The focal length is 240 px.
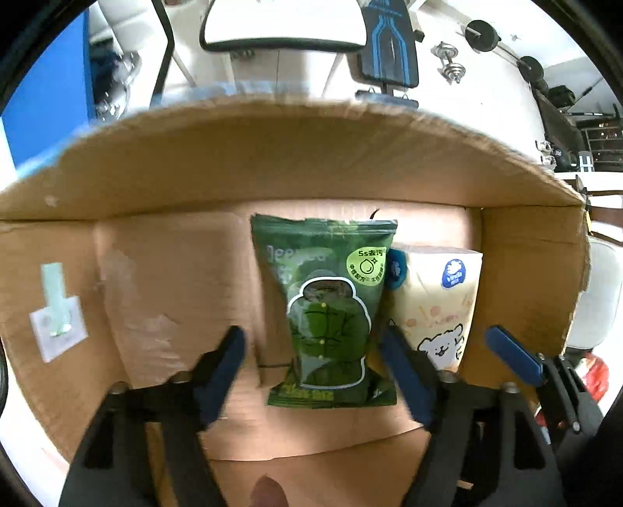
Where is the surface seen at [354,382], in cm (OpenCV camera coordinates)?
(2.3, 6.4, 12.0)

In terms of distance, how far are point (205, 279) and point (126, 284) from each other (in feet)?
0.214

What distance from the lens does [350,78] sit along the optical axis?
0.738 meters

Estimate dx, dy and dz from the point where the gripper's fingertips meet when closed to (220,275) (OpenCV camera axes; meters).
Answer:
(-0.058, -0.029, 0.012)

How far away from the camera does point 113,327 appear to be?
0.132 m

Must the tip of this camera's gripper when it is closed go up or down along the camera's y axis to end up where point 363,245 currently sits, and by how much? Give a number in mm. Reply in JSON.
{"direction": "up", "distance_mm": 45}

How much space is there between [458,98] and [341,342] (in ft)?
4.566

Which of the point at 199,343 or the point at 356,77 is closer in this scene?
the point at 199,343

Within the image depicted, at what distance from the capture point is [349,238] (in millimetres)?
118

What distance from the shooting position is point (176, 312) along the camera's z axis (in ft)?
0.469

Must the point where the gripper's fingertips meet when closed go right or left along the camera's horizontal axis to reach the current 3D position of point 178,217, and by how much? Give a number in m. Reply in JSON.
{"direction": "left", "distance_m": 0.083}

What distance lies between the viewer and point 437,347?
12.5 centimetres

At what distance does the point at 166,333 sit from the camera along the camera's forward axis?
0.144 meters

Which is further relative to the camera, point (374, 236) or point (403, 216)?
point (403, 216)

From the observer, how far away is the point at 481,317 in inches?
6.41

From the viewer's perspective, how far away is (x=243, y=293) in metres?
0.145

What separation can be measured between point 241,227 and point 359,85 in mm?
961

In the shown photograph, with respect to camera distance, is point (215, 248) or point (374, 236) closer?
point (374, 236)

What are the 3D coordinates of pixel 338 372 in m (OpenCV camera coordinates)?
(0.014, 0.058, 0.121)

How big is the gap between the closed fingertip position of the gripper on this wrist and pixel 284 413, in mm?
89

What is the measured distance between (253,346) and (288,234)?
79 millimetres

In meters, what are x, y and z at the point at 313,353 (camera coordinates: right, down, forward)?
(0.000, 0.046, 0.120)

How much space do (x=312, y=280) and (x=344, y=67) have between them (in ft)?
3.352

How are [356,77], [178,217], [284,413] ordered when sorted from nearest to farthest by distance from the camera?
[178,217]
[284,413]
[356,77]

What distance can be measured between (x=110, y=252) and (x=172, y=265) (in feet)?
0.177

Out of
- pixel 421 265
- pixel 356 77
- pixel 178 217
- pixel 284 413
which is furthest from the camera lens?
pixel 356 77

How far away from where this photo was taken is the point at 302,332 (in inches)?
4.69
